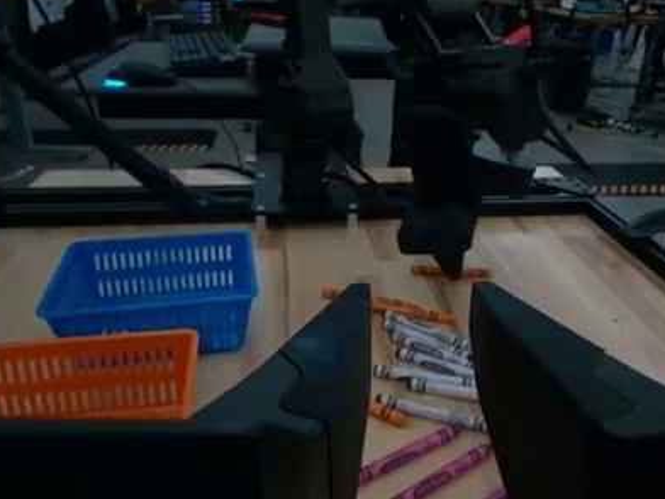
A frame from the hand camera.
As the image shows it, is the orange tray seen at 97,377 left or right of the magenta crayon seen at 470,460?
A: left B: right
A

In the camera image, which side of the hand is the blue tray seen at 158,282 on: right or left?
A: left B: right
A

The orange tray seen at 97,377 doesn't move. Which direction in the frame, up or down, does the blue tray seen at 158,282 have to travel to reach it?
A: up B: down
B

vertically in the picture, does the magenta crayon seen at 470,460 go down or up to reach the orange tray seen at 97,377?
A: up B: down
A

